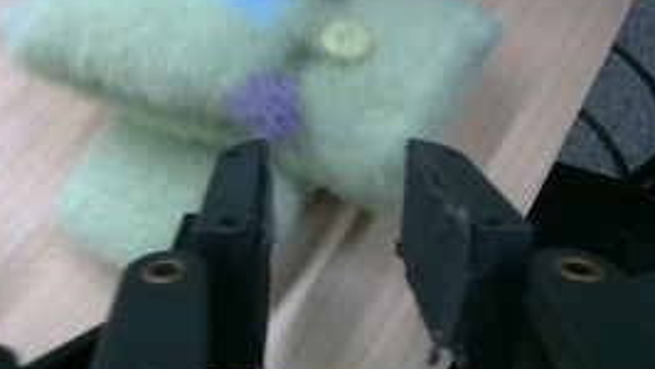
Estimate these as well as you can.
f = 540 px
1. If I'm looking through this camera, how far away is the spot at (259, 134)? No need to be exact. Tell me briefly.
The scene depth at the spot at (259, 134) is 0.12m.
2. distance from the green plush toy at (249, 45) to the yellow-green button at (343, 38)? No need to be exact. Answer in a sentence.
Taking depth into account, the green plush toy at (249, 45) and the yellow-green button at (343, 38) are 0.02m apart.
3. Could you estimate how far the spot at (309, 210) is from the camera? No need to be exact. Tell me briefly.
Measured from the camera, the spot at (309, 210) is 0.14m away.
4. Which is closest to the camera between the yellow-green button at (343, 38) and the spot at (469, 175)? Answer in a sentence.
Of the two, the yellow-green button at (343, 38) and the spot at (469, 175), the one nearest the camera is the spot at (469, 175).
5. What distance separates the spot at (345, 301) from the spot at (259, 134)? No need to be exact. Answer in a sentence.
The 3D distance between the spot at (345, 301) and the spot at (259, 134) comes to 0.05m.
6. From the camera's point of view, is the green plush toy at (249, 45) more than 0.06m away?
Yep.
7. How far is the spot at (348, 367) from where the picture was taken? No need to be exact. Answer in a sentence.
The image puts the spot at (348, 367) at a depth of 0.13m.
